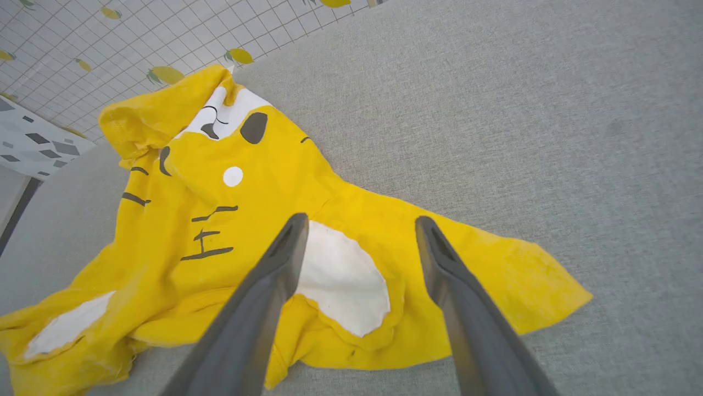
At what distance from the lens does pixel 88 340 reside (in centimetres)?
18.5

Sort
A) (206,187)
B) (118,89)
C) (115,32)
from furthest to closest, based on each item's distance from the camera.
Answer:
(118,89) → (115,32) → (206,187)

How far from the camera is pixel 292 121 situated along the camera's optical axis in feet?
0.85

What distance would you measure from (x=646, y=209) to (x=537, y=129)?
70mm

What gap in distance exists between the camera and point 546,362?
124 mm

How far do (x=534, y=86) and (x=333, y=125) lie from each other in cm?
15.1

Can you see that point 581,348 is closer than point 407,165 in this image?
Yes

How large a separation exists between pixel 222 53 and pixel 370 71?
2.559 feet

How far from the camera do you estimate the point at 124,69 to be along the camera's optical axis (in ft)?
2.74

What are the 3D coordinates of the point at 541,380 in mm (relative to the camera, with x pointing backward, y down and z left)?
(-52, 36, -37)

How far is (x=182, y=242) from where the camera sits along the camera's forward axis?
23.2 centimetres

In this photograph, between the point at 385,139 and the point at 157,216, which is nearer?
the point at 385,139

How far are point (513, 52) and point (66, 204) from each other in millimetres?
585

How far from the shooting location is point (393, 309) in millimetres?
133

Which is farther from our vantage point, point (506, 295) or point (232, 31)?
point (232, 31)

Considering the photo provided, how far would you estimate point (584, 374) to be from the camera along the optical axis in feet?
0.39

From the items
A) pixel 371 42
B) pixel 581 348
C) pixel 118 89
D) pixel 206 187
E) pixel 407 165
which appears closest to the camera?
pixel 581 348

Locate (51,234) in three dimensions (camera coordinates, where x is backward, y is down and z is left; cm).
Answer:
(-35.7, 5.2, 42.2)

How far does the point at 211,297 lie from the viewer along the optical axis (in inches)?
7.94

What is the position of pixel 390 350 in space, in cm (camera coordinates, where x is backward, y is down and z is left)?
(-14.0, 8.0, -1.9)

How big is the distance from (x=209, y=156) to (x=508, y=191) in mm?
245

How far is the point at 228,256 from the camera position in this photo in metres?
0.20

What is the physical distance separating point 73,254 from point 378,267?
385mm
